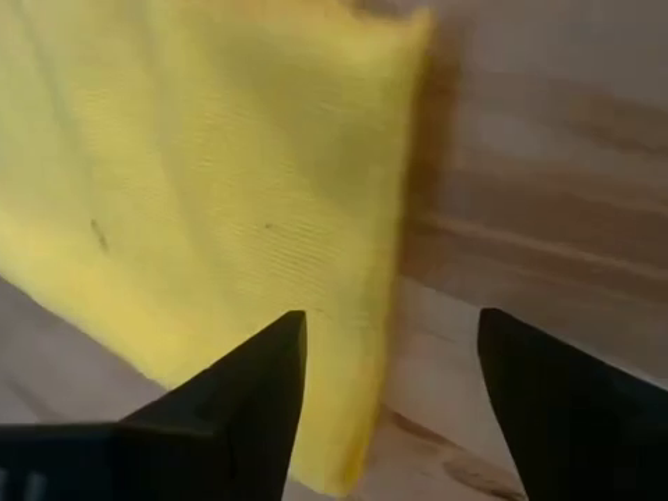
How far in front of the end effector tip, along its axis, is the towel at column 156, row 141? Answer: 6.4 centimeters
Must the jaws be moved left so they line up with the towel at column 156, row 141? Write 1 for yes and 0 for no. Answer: 1
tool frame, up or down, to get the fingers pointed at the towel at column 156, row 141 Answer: up
